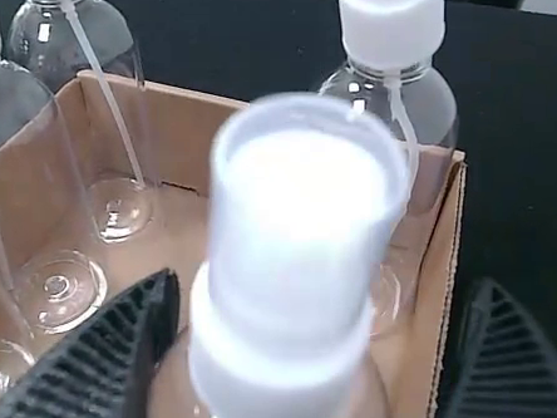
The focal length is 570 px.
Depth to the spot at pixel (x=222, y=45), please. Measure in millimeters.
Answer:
326 mm
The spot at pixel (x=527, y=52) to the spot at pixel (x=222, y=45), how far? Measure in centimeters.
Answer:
16.7 cm
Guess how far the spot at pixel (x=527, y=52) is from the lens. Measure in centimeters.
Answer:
31.8 cm
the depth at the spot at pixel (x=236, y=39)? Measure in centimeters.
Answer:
33.1 cm
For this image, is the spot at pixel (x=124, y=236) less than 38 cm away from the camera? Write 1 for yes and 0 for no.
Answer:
1
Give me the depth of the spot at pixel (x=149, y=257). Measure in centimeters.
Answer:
22.1 cm
